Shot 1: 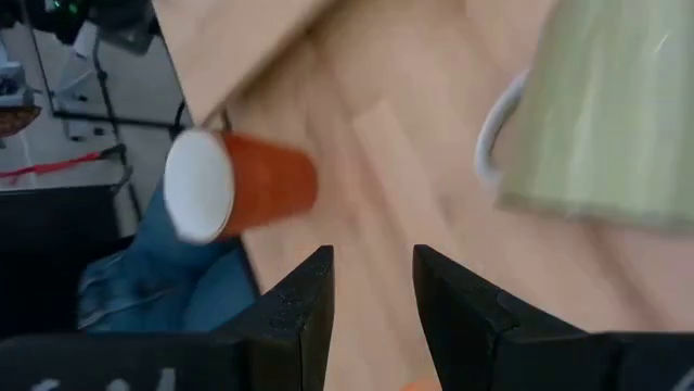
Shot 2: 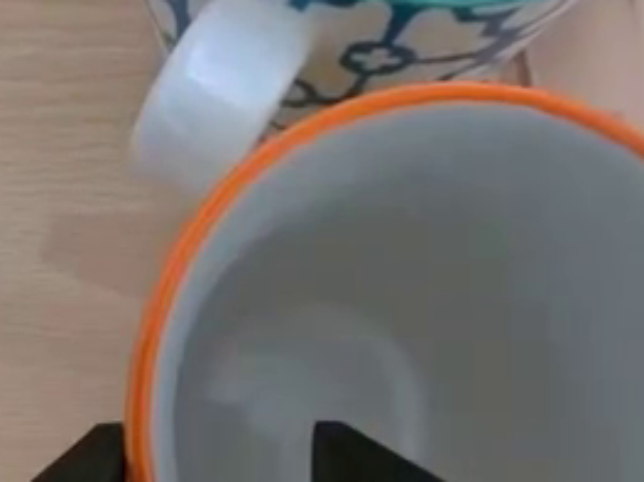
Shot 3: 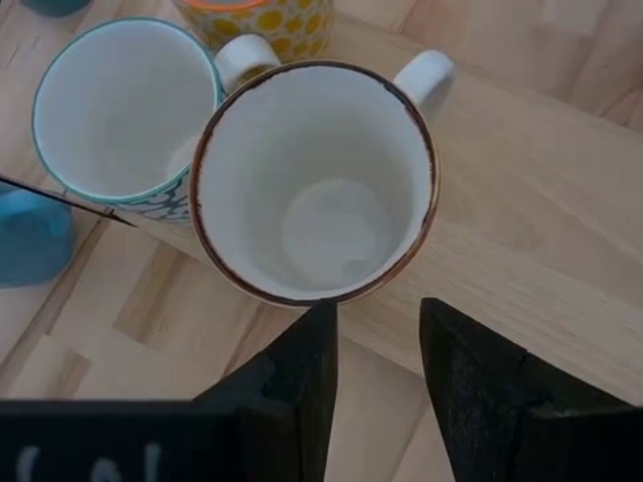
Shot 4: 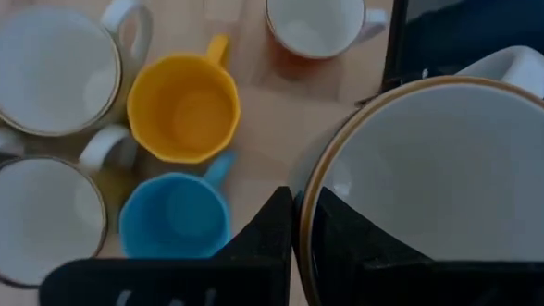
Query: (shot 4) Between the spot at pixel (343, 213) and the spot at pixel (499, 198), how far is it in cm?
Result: It's about 8.6 cm.
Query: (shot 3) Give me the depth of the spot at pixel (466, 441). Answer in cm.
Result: I'd estimate 7.7 cm.
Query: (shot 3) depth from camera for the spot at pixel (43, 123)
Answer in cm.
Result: Estimated at 19.6 cm.
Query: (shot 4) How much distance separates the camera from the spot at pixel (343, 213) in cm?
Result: 8.3 cm, roughly.
